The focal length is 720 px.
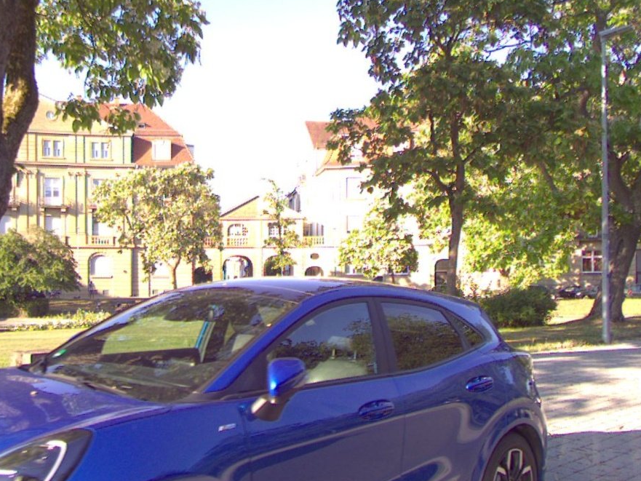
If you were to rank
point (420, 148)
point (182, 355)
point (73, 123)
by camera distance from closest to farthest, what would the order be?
point (182, 355), point (73, 123), point (420, 148)

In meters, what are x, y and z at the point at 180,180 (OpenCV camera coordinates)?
(-11.86, -4.89, 59.89)

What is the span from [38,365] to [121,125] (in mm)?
8196

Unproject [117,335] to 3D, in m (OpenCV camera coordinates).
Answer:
(-1.06, 0.47, 3.63)

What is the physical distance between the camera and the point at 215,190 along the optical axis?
195 feet

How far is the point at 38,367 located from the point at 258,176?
6040 centimetres

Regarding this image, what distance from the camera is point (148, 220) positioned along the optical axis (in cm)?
5853

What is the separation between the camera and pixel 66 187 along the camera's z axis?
75.0 m

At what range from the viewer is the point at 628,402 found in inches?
379

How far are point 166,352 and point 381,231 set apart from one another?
57.5 meters

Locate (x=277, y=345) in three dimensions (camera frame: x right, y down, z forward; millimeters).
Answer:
(-197, 444, 3207)

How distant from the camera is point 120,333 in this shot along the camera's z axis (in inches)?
144

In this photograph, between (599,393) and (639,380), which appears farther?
(639,380)

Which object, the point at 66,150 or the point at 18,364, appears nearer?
the point at 18,364

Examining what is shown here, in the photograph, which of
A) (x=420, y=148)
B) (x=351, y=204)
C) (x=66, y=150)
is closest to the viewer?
(x=420, y=148)

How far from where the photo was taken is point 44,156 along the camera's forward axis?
2920 inches

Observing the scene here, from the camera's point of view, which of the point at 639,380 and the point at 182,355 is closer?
the point at 182,355

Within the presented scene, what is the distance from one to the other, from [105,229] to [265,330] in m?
77.0

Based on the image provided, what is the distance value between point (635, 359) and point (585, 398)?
16.5ft

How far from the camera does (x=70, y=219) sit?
245ft

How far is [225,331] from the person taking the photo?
4.65 m

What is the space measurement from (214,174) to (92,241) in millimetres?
20141

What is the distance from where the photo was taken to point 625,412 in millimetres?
9019
